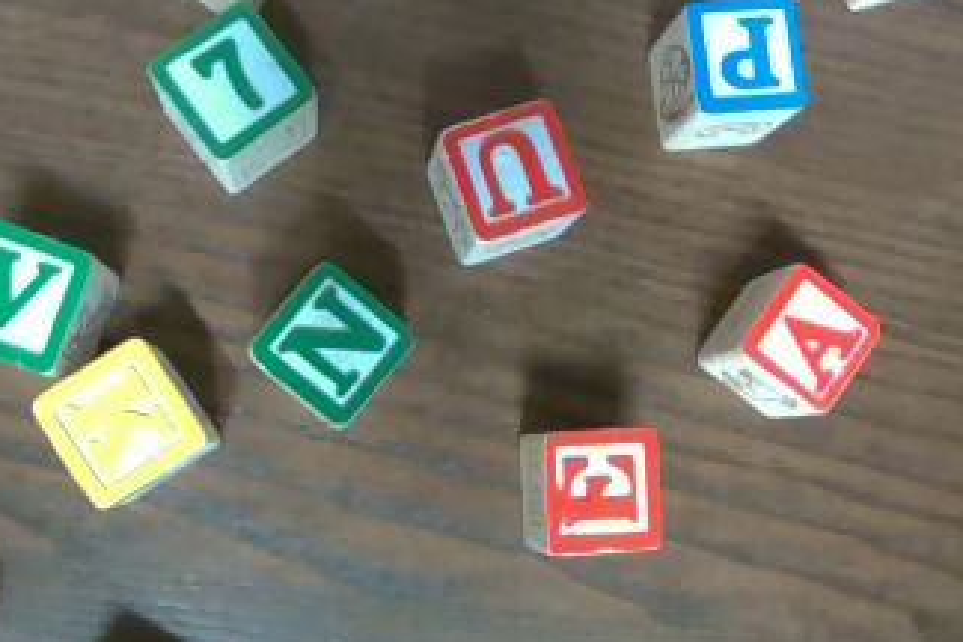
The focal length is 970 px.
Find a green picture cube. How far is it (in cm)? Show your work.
Pixel: (334, 343)
Edges: (282, 304), (378, 384)
Size in pixels = √((378 - 282)² + (384 - 304)²) = 125 px
True size ≈ 3.0 cm
Distance from the camera = focal length · true size / size in pixels = 970 · 3.0 / 125 = 23.3 cm
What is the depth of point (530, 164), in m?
0.239
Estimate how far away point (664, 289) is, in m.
0.273
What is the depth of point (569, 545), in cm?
23.6
